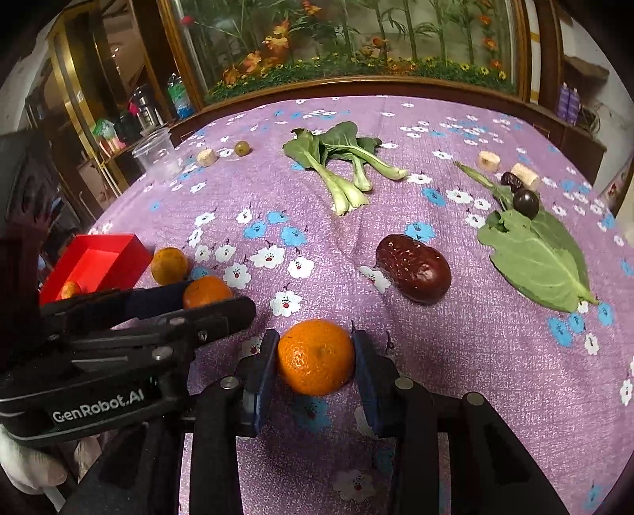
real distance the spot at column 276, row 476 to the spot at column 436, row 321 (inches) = 4.7
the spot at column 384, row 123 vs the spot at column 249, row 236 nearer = spot at column 249, row 236
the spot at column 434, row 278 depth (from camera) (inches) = 4.6
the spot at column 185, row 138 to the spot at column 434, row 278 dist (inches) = 61.9
